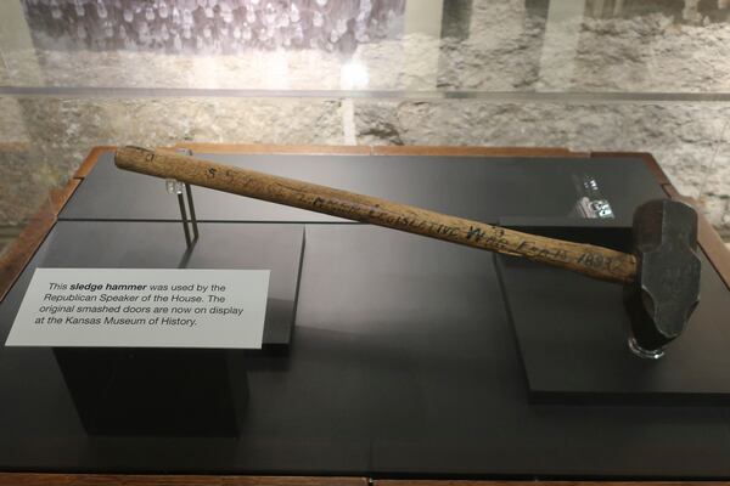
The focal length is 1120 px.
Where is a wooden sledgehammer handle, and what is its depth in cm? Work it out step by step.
Pixel: (381, 213)
Edge pixels: (118, 154), (633, 271)
Apparent size = √((633 − 118)² + (271 − 154)²) = 528 px
Real size ≈ 67.0 cm
Distance = focal length × real size ÷ apparent size = 1120 × 67.0 ÷ 528 = 142.1 cm
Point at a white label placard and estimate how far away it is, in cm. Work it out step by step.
Pixel: (144, 308)
Edge pixels: (20, 310), (265, 308)
Apparent size = √((265 − 20)² + (310 − 308)²) = 245 px
Real size ≈ 28.2 cm
Distance = focal length × real size ÷ apparent size = 1120 × 28.2 ÷ 245 = 128.9 cm
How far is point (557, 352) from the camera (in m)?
1.408
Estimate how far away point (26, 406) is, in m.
1.361
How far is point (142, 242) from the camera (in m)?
1.588
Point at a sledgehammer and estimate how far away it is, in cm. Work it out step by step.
Pixel: (640, 269)
Edge pixels: (119, 152), (698, 283)
Apparent size = √((698 − 119)² + (283 − 152)²) = 594 px
Real size ≈ 74.4 cm
Distance = focal length × real size ÷ apparent size = 1120 × 74.4 ÷ 594 = 140.3 cm
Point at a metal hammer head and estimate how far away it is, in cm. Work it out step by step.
Pixel: (662, 275)
Edge pixels: (653, 357), (670, 201)
Apparent size = √((670 − 653)² + (357 − 201)²) = 157 px
Real size ≈ 19.2 cm
Distance = focal length × real size ÷ apparent size = 1120 × 19.2 ÷ 157 = 137.0 cm
